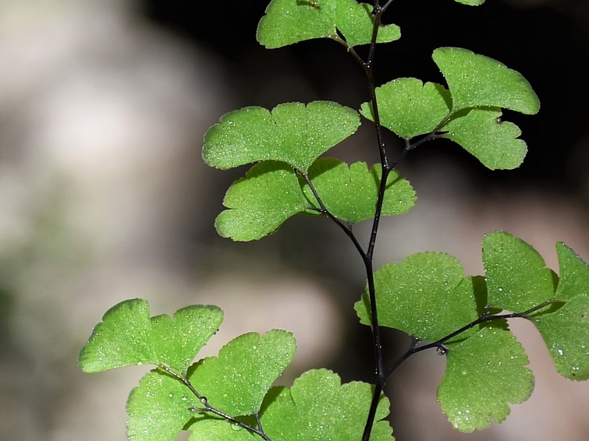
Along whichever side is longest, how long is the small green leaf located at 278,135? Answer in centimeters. Approximately 1.5 cm.
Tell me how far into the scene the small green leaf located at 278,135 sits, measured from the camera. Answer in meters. It's about 0.131 m away.
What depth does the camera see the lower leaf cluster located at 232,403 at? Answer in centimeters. Looks like 12.6 cm.
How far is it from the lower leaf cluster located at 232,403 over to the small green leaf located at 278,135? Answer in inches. Close to 1.0 in.
